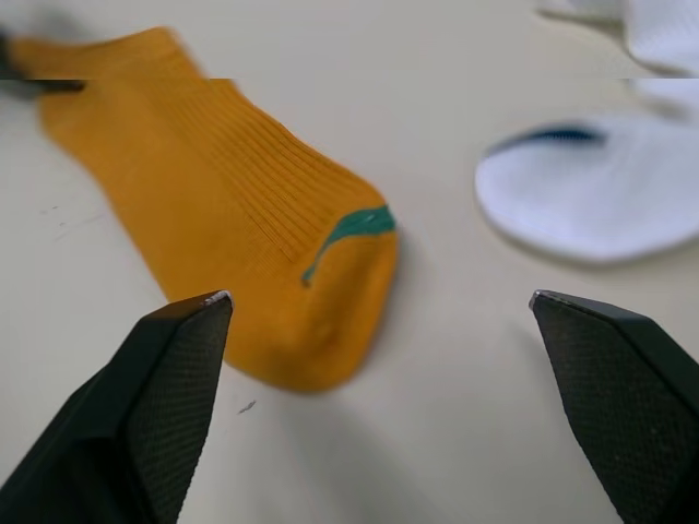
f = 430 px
**Question:** I want to know how far point [561, 178] is from the camera.
**Answer:** Along the camera's viewing axis, point [561, 178] is 158 mm out.

**Question:** How far off is point [650, 48] from whoever took this picture?
**Answer:** In camera coordinates, point [650, 48] has a depth of 192 mm.

**Question:** Does point [194, 330] lie farther from the camera than point [576, 187]? (Y/N)
**Answer:** N.

**Question:** If I'm looking through this camera, how far away is point [193, 75]?
**Answer:** In this image, the depth of point [193, 75] is roughly 200 mm.

**Question:** dist point [317, 241] to point [630, 453]?
**Answer:** A string stretched from point [317, 241] to point [630, 453] would measure 99 mm.

**Question:** What distance is point [630, 453] from the camera at?
**Answer:** The distance between the camera and point [630, 453] comes out to 67 mm.

**Question:** Could you check if point [317, 241] is closer to the camera than 96 mm? (Y/N)
**Answer:** N.

